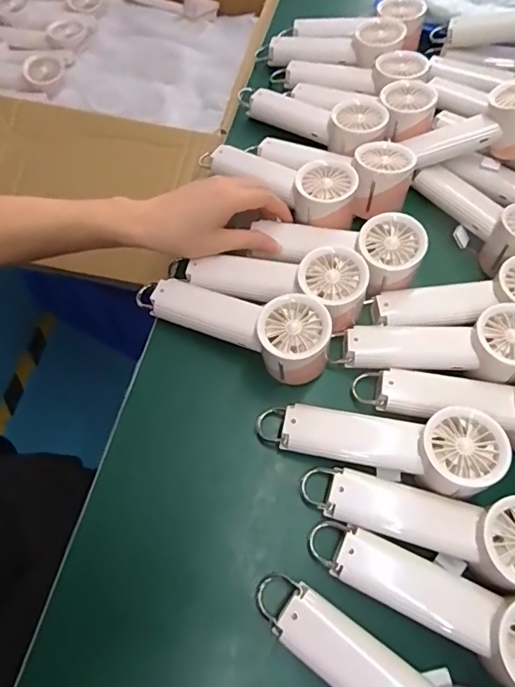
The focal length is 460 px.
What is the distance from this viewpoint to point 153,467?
1.485ft

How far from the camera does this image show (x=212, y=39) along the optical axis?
817 millimetres

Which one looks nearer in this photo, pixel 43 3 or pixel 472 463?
pixel 472 463

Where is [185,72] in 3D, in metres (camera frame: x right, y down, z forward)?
(-0.122, -0.457, 0.780)

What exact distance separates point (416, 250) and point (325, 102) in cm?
26.8

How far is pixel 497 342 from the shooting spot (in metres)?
0.407

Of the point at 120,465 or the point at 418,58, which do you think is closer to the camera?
the point at 120,465

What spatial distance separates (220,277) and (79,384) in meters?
0.773

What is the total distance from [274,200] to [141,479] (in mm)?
299

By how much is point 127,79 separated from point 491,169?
0.590m

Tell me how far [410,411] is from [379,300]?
0.366 feet

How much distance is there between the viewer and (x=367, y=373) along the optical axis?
43.5cm

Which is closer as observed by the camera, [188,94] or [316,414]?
[316,414]

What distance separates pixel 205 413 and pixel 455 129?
412mm

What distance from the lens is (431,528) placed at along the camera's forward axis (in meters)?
0.355

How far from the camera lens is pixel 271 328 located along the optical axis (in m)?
0.397

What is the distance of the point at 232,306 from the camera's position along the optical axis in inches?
16.97

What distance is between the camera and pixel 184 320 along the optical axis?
17.27 inches

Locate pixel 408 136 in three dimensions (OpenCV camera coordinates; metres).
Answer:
(0.173, -0.237, 0.530)

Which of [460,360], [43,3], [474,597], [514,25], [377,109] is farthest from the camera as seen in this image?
[43,3]

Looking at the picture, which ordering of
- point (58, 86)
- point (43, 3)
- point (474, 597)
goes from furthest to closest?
point (43, 3)
point (58, 86)
point (474, 597)

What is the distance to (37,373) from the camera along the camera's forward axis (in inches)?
45.24

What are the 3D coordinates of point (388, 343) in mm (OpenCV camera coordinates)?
(122, 0, 431)
